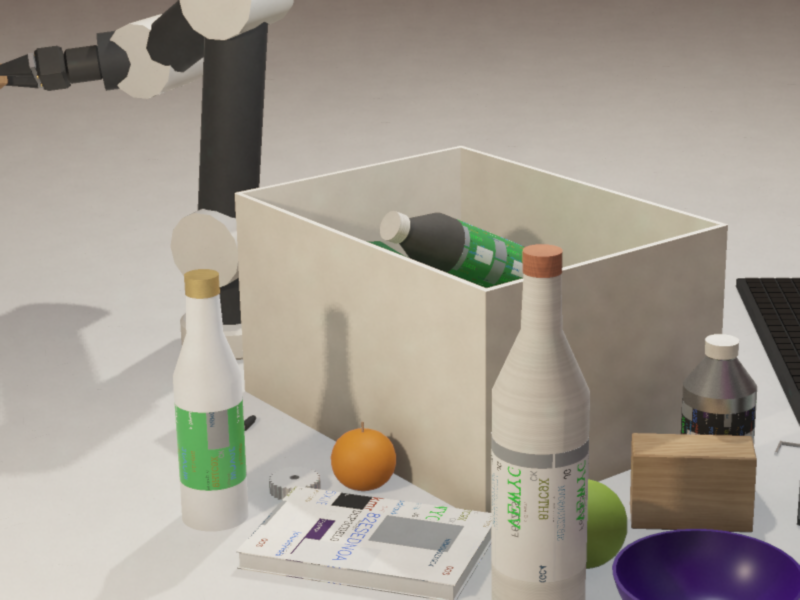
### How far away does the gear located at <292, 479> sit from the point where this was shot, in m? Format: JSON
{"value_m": 1.57}

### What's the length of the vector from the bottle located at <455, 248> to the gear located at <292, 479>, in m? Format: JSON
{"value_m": 0.29}

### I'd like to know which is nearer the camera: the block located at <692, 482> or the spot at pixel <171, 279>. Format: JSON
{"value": "block located at <692, 482>"}

